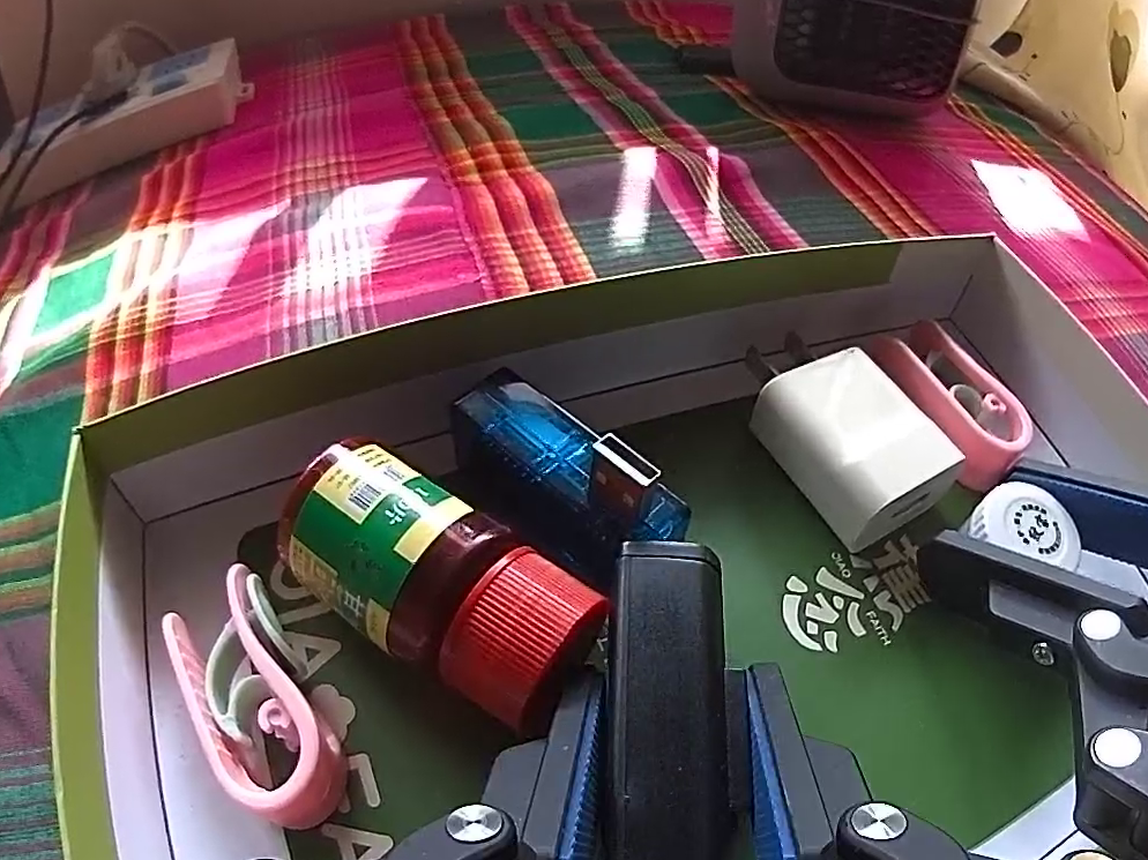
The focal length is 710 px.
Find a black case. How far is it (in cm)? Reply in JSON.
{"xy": [665, 701], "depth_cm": 10.4}
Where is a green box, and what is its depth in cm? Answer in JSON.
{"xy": [126, 458], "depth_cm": 11.9}
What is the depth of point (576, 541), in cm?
13.2
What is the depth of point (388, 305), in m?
0.185
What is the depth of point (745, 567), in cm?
15.0
